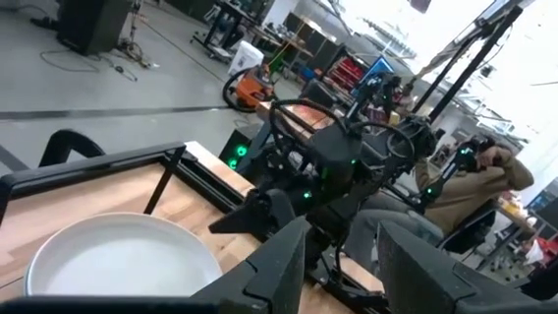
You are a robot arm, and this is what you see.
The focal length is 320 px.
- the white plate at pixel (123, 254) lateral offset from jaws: 23.6 centimeters left
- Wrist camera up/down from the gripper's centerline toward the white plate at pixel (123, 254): down
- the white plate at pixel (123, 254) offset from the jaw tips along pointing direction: 21.8 centimeters
